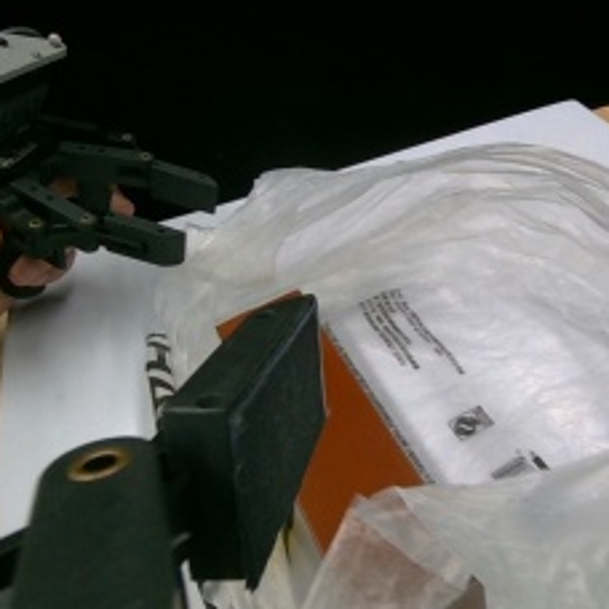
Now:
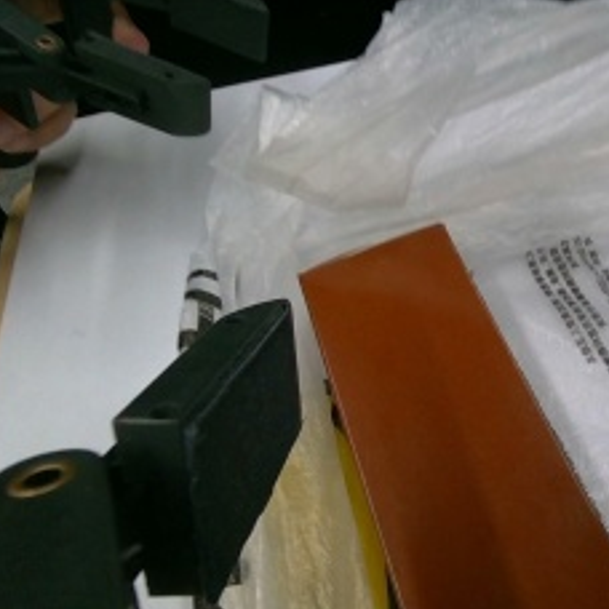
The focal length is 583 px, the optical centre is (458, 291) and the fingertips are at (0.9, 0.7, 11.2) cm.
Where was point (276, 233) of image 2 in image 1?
[199, 306]
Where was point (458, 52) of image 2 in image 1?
[291, 199]
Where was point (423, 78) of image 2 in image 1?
[274, 214]
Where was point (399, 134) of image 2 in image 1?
[265, 243]
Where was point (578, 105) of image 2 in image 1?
[359, 219]
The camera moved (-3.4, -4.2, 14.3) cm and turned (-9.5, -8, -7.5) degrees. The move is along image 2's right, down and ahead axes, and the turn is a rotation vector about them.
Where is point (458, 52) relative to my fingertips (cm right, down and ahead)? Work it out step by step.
Same point in image 1: (291, 199)
Lens distortion: small
With the camera's turn undone = (291, 199) rotated by (9.5, 8, 7.5) degrees = (391, 84)
Parallax in x = 391 − 458 = -67 px
Pixels from centre = 391 − 458 = -67 px
Depth = (focal length × move right − pixels from centre × move ahead) ÷ parallax = (583 × (-3.4) − (-67) × 14.3) ÷ (-67) = (-1982.2 − (-958.1)) ÷ (-67) = -1024.1 ÷ (-67) = 15.3 cm
Right of the camera = (x − centre x) × depth ÷ focal length = (458 − 458) × 15.3 ÷ 583 = 0.0 cm
Down from the camera = (y − centre y) × depth ÷ focal length = (52 − 291) × 15.3 ÷ 583 = -6.3 cm
From the fingertips = (right, down, depth) − fingertips = (0.0, -6.3, 15.3) − (0.9, 0.7, 11.2) = (-0.9, -7.0, 4.1) cm
Would closing now pinch that exact spot? no
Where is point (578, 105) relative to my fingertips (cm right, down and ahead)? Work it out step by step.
Same point in image 1: (359, 219)
Lens distortion: small
With the camera's turn undone = (359, 219) rotated by (9.5, 8, 7.5) degrees = (456, 112)
Parallax in x = 456 − 578 = -122 px
Pixels from centre = 456 − 458 = -2 px
Depth = (focal length × move right − pixels from centre × move ahead) ÷ parallax = (583 × (-3.4) − (-2) × 14.3) ÷ (-122) = (-1982.2 − (-28.6)) ÷ (-122) = -1953.6 ÷ (-122) = 16.0 cm
Right of the camera = (x − centre x) × depth ÷ focal length = (578 − 458) × 16.0 ÷ 583 = 3.3 cm
Down from the camera = (y − centre y) × depth ÷ focal length = (105 − 291) × 16.0 ÷ 583 = -5.1 cm
From the fingertips = (right, down, depth) − fingertips = (3.3, -5.1, 16.0) − (0.9, 0.7, 11.2) = (2.4, -5.8, 4.8) cm
Would closing now pinch that exact spot? no
